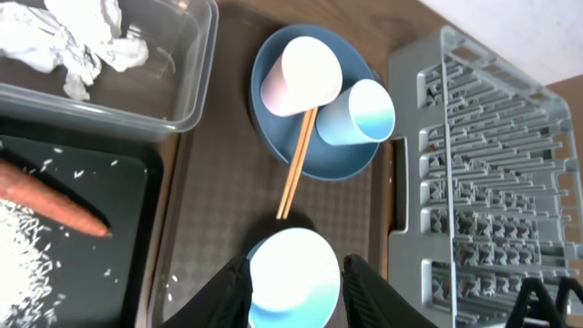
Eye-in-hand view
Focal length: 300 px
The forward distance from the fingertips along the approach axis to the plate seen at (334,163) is 29 cm.
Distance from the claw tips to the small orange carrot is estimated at 26 cm.
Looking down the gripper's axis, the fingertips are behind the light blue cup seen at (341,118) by 28 cm.
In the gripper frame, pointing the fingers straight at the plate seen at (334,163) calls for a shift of 6 cm right and 10 cm down.
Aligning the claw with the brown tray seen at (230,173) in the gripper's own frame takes 7 cm left and 9 cm down.
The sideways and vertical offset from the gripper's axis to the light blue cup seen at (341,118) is 6 cm right and 4 cm down.
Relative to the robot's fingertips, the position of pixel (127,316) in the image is lower.
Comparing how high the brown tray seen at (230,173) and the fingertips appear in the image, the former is higher.
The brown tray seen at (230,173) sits 26 cm from the gripper's fingertips.
